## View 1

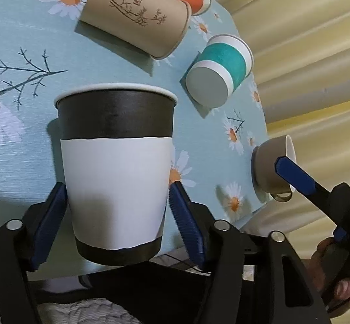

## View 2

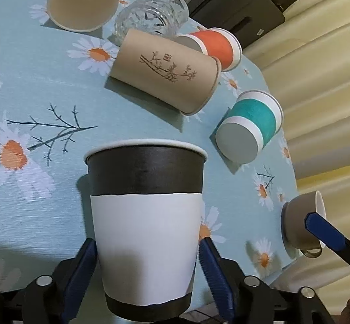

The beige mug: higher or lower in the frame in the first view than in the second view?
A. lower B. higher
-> B
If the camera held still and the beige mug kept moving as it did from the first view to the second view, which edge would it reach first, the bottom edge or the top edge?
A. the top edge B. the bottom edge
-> B
